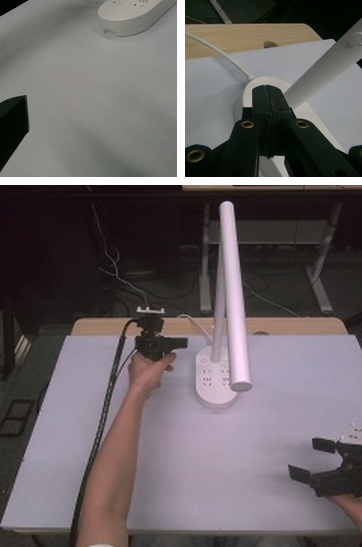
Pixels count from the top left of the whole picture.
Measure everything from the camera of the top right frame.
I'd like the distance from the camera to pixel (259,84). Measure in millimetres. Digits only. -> 202
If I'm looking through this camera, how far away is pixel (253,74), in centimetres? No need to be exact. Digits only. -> 25
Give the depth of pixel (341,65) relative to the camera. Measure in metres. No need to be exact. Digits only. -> 0.13
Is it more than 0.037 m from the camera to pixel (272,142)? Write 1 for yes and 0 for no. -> 1
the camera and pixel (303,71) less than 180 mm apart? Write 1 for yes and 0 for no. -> 0
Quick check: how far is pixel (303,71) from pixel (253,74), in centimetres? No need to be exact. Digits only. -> 12
